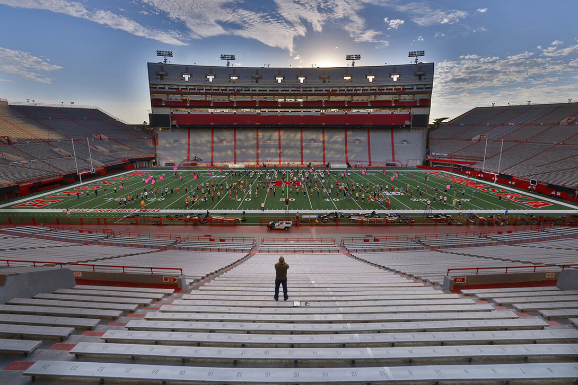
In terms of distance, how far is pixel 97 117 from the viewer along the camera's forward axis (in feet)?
207

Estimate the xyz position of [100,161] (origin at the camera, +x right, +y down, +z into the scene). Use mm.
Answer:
(-33870, -5526, 44844)

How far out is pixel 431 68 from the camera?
63656 mm

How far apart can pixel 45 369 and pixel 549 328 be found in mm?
7802

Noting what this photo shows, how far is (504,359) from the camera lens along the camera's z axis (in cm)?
360

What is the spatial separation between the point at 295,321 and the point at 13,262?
11284 mm

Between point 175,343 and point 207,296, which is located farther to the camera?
point 207,296

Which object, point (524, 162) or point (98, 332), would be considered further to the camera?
point (524, 162)

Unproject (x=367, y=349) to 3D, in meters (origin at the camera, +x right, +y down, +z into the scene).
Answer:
(1.12, 2.25, 3.56)

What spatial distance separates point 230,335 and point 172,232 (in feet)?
60.5

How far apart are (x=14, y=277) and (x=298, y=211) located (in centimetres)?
2081

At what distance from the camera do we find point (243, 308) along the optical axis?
5.18 meters

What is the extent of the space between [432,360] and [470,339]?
0.92 meters

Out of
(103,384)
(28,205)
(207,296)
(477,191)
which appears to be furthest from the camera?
(477,191)

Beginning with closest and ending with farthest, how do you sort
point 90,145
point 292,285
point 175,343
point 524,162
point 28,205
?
1. point 175,343
2. point 292,285
3. point 28,205
4. point 524,162
5. point 90,145

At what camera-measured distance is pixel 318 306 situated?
5.55 metres

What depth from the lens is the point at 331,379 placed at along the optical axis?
3.06m

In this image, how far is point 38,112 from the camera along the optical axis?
54219 mm

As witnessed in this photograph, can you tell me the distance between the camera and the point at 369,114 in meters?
63.2

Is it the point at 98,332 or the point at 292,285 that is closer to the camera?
the point at 98,332

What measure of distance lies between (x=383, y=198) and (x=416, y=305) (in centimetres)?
2508

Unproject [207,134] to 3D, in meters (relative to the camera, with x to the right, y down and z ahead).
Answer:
(-19.84, -14.12, 60.44)

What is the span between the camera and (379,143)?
59.0 m
